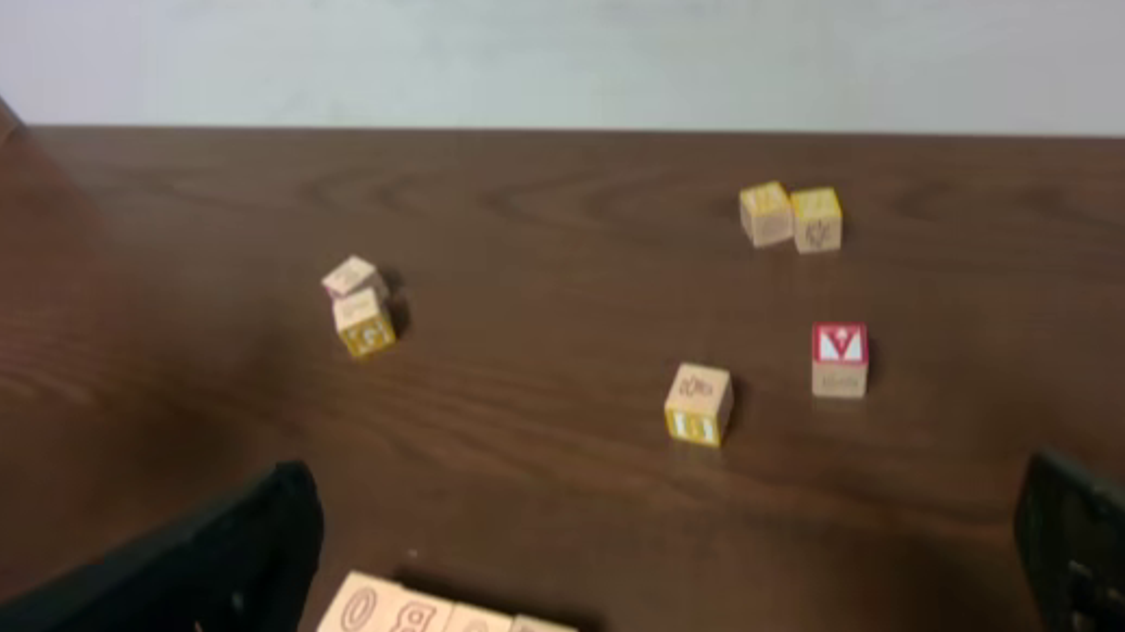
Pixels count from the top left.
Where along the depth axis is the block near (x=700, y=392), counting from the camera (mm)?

385 mm

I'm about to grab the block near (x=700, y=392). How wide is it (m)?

0.035 m

